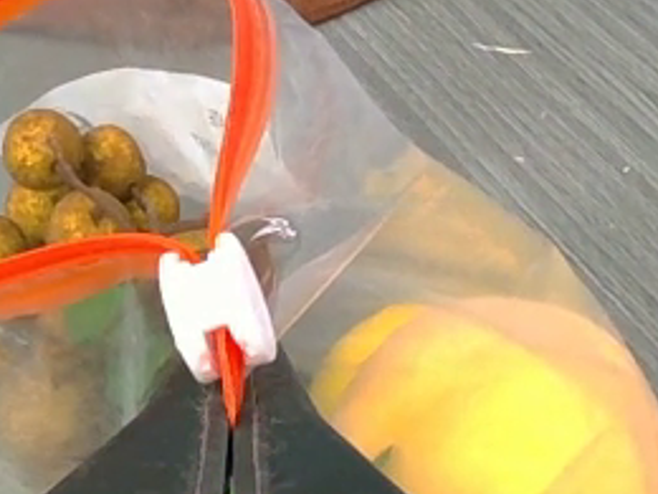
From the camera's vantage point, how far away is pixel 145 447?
9.7cm

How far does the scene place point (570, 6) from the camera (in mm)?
462

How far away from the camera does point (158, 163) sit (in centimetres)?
25.1

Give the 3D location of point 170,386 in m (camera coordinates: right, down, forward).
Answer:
(-0.019, 0.017, 0.119)

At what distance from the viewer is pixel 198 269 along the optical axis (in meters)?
0.118

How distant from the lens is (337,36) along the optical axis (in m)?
0.473

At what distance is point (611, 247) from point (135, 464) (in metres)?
0.330

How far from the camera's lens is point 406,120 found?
0.442m

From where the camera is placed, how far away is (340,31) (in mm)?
475

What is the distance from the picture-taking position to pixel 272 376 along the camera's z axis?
0.399 feet

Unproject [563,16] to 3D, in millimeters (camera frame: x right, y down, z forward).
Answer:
(106, -105, 460)

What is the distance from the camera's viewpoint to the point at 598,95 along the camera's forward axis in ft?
1.423

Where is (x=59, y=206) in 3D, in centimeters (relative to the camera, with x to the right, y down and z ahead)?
(-6.8, -1.0, 24.5)
